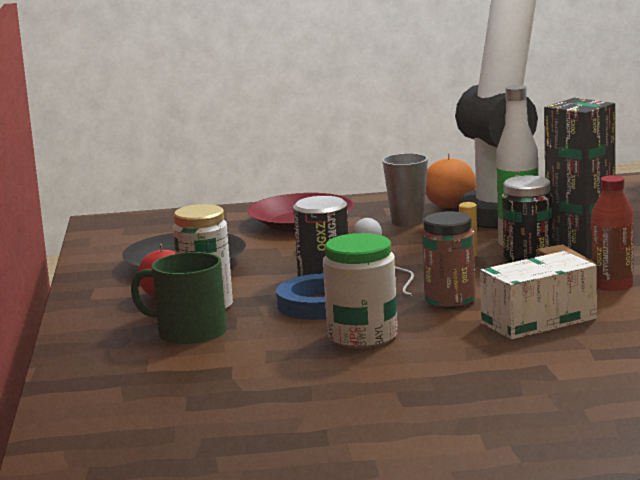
Input: So how far away from us is the jar at pixel (526, 217) in this picture?
[A] 0.3 metres
[B] 1.2 metres
[C] 0.6 metres
[D] 2.1 metres
Output: D
Input: Which of the mug at pixel (185, 297) or the spot at (438, 61) is the shorter distance from the camera?
[A] the spot at (438, 61)
[B] the mug at pixel (185, 297)
Output: B
Input: Check: the box at pixel (577, 165) nearer than 1 metre to camera?
[A] Yes
[B] No
Output: B
Input: Relative to the camera, is the spot at (588, 139) farther off than the spot at (86, 154)?
[A] No
[B] Yes
Output: A
Input: What's the z-distance of the can at pixel (317, 230) from the camera?
[A] 3.9 metres
[B] 2.1 metres
Output: B
Input: Distance of the spot at (31, 433) from the lens?
[A] 1.2 metres
[B] 2.4 metres
[C] 1.7 metres
[D] 0.9 metres
Output: C
Input: How far from the camera would you say the spot at (321, 268) is?
[A] 0.2 metres
[B] 2.1 metres
[C] 1.0 metres
[D] 0.5 metres
Output: B
Input: Which of the spot at (115, 284) and the spot at (227, 423) is at the greater distance from the camera?
[A] the spot at (115, 284)
[B] the spot at (227, 423)
Output: A
